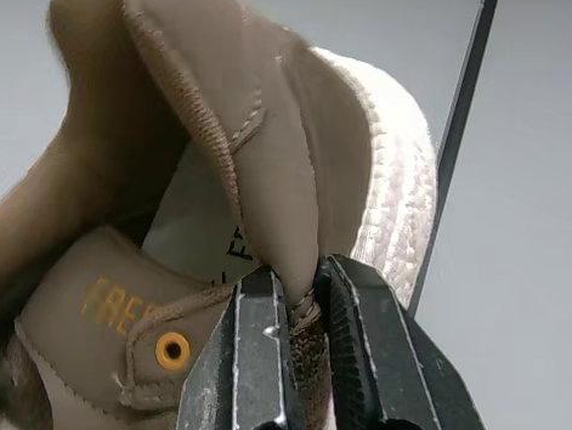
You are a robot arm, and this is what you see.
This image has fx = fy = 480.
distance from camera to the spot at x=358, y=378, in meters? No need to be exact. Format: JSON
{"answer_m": 0.07}
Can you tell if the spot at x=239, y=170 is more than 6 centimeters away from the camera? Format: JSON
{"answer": true}
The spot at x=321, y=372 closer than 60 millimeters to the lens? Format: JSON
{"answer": false}
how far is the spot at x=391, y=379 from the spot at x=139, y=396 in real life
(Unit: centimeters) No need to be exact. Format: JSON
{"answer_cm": 7}
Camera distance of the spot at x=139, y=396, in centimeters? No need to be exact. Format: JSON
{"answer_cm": 11}
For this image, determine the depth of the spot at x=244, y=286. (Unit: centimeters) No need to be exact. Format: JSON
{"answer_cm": 8}
